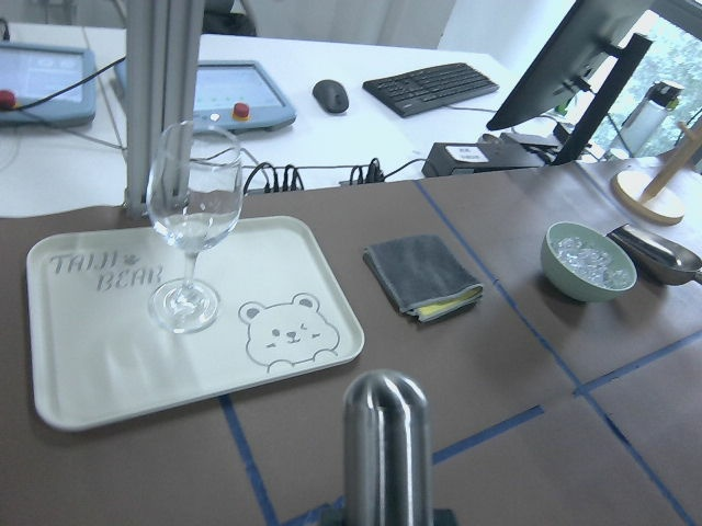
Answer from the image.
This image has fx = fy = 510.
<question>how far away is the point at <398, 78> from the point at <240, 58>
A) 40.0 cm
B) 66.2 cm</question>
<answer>A) 40.0 cm</answer>
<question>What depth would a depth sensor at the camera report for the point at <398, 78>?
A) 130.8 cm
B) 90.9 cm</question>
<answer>A) 130.8 cm</answer>
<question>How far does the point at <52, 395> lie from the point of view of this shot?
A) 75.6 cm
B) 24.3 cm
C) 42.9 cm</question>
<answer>C) 42.9 cm</answer>
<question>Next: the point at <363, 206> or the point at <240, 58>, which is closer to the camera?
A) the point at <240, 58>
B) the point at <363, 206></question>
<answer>B) the point at <363, 206></answer>
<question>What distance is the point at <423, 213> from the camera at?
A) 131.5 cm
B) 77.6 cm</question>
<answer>B) 77.6 cm</answer>
